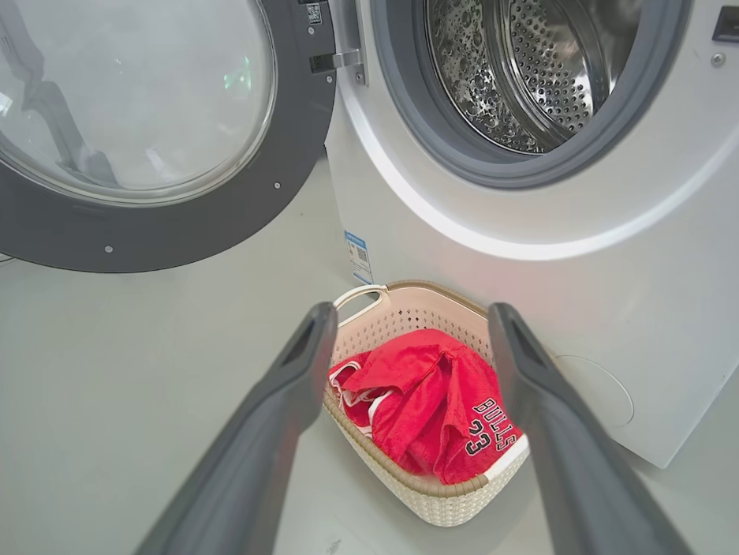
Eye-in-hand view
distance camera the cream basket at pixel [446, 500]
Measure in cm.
roughly 35 centimeters
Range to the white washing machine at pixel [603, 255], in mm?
roughly 366 millimeters
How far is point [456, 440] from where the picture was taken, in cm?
roughly 42 centimeters
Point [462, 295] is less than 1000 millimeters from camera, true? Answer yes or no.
yes
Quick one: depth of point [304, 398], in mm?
roughly 87 millimeters
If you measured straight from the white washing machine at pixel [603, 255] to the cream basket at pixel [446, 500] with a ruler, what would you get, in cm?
roughly 28 centimeters
